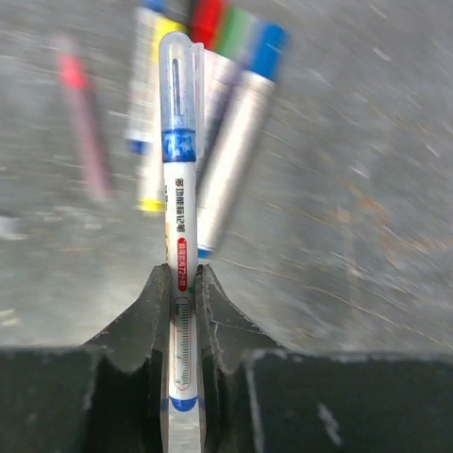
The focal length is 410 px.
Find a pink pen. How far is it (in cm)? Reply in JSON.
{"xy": [70, 66], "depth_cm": 27.9}
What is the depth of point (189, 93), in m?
0.135
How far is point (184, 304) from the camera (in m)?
0.104
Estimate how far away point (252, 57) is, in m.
0.242
